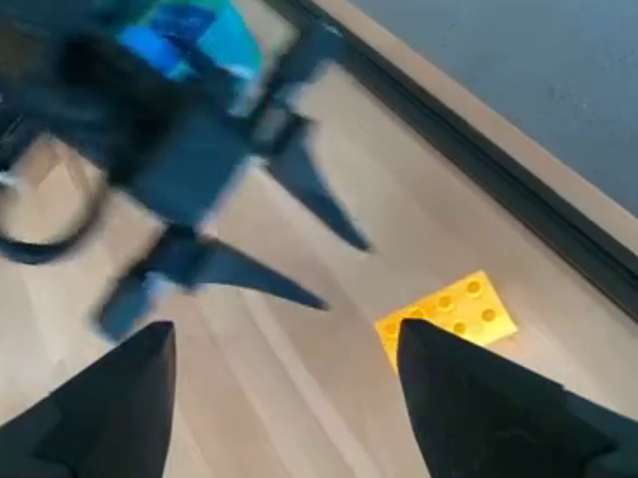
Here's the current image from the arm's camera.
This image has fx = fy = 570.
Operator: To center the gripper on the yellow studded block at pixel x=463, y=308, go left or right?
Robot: For the yellow studded block at pixel x=463, y=308, it's right.
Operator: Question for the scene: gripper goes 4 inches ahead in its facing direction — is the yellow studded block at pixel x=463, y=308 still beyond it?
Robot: yes
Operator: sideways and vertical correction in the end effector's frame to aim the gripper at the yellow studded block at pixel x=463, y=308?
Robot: The alignment correction needed for the yellow studded block at pixel x=463, y=308 in gripper coordinates is 4.1 inches right and 3.1 inches down.
